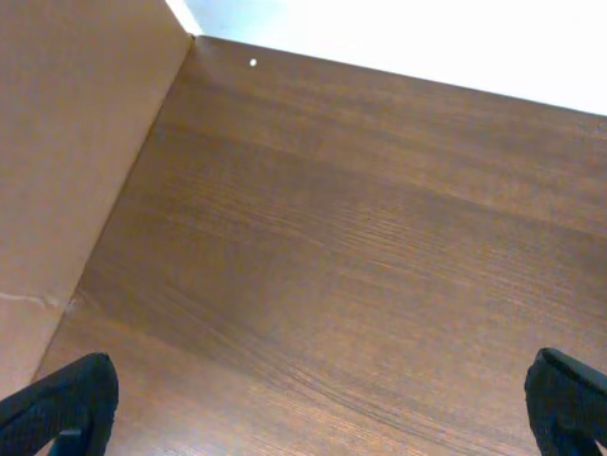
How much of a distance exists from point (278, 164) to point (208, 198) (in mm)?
105

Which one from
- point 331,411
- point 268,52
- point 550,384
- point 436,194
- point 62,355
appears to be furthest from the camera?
point 268,52

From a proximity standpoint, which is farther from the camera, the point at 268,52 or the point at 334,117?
the point at 268,52

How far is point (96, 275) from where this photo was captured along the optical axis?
563 mm

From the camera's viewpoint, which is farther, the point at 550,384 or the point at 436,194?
the point at 436,194

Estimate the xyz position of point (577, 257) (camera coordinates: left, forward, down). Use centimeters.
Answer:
(-30.3, 43.2, 3.3)

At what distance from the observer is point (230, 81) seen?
60.2 cm

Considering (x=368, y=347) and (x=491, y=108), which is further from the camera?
(x=491, y=108)

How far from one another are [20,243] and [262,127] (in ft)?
1.038

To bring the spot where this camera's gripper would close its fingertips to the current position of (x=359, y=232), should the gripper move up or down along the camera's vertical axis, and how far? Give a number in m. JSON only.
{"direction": "up", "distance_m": 0.029}

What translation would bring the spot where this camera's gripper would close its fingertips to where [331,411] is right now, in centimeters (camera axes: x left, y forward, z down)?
(-2.7, 35.3, 16.7)

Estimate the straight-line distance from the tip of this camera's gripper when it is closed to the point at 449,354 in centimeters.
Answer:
38.8

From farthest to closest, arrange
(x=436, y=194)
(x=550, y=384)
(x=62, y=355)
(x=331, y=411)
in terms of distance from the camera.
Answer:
(x=62, y=355), (x=436, y=194), (x=331, y=411), (x=550, y=384)

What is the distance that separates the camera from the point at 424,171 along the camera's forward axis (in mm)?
500

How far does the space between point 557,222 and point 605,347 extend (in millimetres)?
140

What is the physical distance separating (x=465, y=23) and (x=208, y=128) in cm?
35.6

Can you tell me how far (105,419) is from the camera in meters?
0.096

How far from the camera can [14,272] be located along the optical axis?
0.477 m

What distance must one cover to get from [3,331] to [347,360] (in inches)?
15.47

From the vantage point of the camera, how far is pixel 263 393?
1.542 feet

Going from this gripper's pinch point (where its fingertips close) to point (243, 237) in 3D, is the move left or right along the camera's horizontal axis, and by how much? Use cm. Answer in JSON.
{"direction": "left", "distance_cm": 8.1}

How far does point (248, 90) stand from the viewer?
591mm

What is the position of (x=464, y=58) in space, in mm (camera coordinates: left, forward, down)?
(-190, 471, -199)

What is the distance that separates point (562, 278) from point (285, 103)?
40.8 centimetres

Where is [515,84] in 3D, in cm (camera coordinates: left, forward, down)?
(-25.5, 47.7, -17.3)

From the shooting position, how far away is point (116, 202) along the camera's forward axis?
1.929 ft

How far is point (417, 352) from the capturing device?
0.444 m
